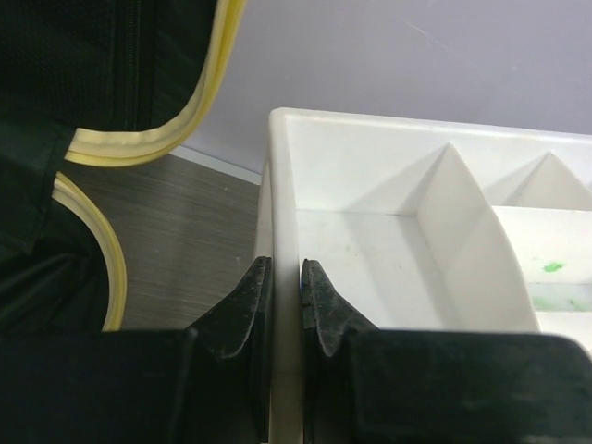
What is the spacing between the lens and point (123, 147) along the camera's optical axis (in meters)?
0.260

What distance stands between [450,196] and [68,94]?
23.5 centimetres

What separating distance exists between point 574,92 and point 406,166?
25.8 centimetres

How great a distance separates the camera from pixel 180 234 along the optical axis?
1.327 feet

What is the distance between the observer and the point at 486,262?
0.197 metres

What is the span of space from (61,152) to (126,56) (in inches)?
3.14

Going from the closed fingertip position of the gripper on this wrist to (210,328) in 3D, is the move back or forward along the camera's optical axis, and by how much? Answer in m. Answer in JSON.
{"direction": "back", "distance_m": 0.065}

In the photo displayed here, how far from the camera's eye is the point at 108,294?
257 mm

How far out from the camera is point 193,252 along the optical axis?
0.402 m

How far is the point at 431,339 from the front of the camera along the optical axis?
3.4 cm

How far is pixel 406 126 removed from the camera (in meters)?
0.220

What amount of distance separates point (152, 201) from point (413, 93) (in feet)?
0.916

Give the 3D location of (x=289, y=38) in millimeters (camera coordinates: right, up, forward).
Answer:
(-5, 157, 341)

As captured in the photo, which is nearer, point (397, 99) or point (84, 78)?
point (84, 78)

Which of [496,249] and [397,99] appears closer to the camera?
[496,249]

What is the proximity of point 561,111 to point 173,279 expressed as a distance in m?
0.413

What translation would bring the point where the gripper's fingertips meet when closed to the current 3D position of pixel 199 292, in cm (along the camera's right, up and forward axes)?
(-9.0, -5.0, 23.7)

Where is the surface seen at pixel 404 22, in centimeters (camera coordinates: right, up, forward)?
(8.8, 16.2, 32.5)

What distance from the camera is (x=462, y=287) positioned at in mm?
210

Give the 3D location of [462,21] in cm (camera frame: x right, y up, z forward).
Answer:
(13.4, 16.1, 32.2)

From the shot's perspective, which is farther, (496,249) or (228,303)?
(496,249)

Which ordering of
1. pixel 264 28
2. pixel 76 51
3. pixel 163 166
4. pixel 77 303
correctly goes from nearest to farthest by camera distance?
pixel 76 51 < pixel 77 303 < pixel 264 28 < pixel 163 166

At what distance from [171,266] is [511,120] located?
1.212 ft

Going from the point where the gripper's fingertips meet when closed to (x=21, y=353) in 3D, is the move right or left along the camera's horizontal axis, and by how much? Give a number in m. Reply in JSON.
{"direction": "left", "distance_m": 0.019}

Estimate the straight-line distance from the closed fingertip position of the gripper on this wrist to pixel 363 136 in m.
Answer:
0.105

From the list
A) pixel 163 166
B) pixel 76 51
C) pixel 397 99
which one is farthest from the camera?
pixel 163 166

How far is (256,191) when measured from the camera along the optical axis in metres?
0.473
